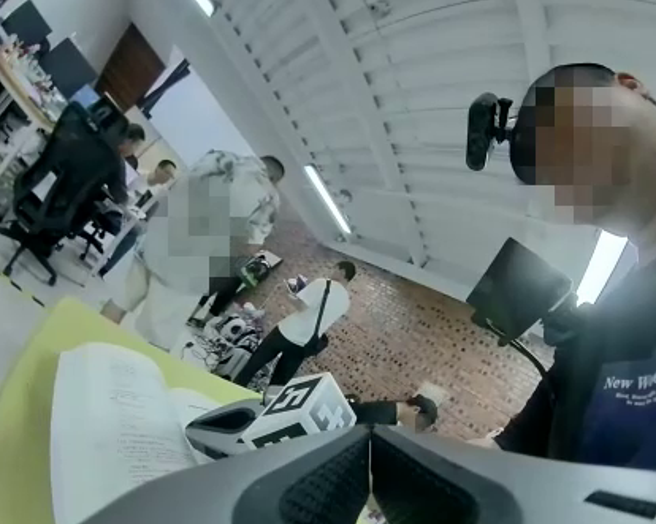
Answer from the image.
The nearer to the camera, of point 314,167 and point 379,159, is point 379,159.
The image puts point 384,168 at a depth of 2.5 m.
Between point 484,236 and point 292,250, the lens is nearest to point 484,236.
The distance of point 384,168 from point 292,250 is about 3.4 m.
